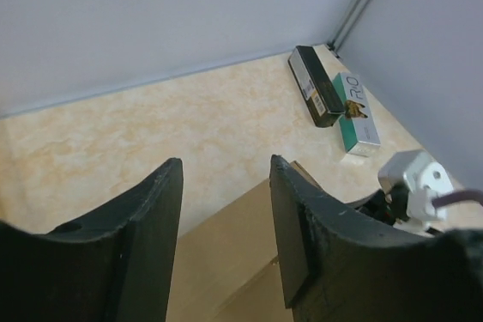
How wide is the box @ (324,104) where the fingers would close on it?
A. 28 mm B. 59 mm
B
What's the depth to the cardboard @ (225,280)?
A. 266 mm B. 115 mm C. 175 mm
A
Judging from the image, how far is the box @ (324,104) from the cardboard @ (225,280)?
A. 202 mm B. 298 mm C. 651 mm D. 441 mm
D
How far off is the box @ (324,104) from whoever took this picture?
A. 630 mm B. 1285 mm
A
